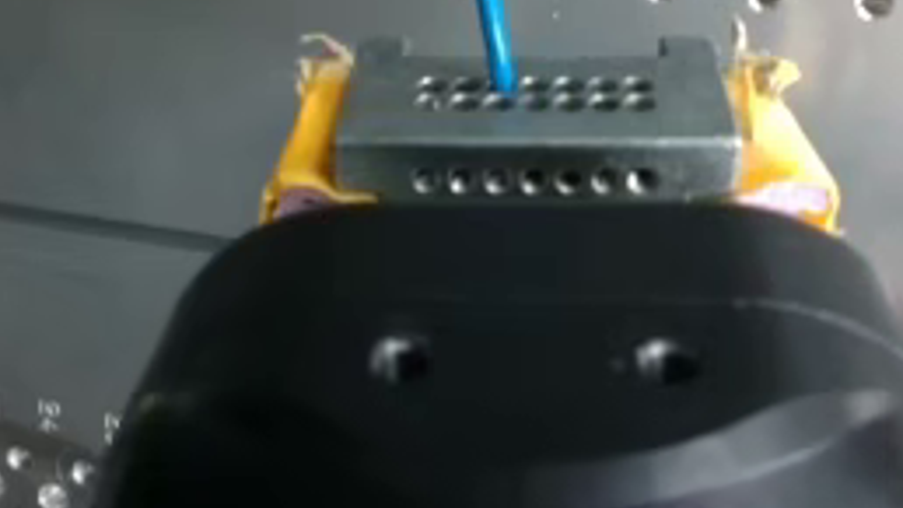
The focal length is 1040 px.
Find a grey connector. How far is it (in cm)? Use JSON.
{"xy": [533, 113], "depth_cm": 11.0}
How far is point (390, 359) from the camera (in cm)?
7.2
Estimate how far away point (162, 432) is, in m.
0.07
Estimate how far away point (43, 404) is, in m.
0.28
